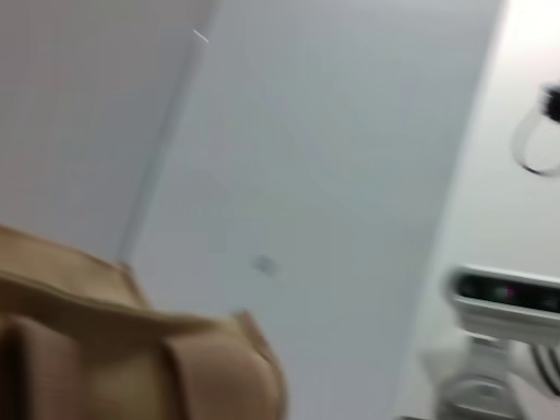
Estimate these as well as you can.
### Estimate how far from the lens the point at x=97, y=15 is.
Its depth is about 0.765 meters.

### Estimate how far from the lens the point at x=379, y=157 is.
Its depth is about 0.869 meters.

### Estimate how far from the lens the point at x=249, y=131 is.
Its depth is about 0.915 meters.

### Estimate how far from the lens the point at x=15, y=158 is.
Its depth is about 0.689 meters.

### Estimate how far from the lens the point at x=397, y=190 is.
Its depth is about 0.857 meters.

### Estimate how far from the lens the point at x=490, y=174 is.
Its depth is about 1.485 meters.

